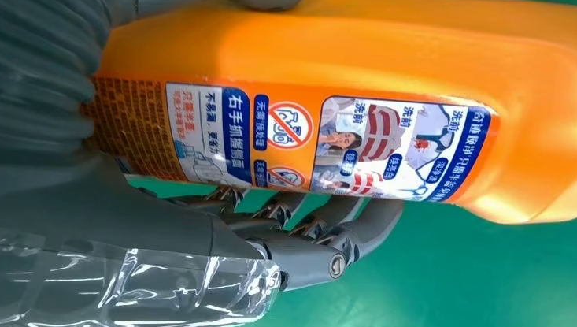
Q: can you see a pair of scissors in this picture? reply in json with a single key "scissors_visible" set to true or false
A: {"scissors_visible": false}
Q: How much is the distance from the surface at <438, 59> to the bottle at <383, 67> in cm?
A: 1.7
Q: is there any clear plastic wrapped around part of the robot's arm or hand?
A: yes, there is
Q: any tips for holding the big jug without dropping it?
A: keep a firm, even grip around it and hold it steady so it doesn't slip or twist.
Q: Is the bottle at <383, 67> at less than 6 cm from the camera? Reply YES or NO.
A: NO.
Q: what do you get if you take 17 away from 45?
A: it's 28
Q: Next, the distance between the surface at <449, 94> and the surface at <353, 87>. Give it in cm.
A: 3.1
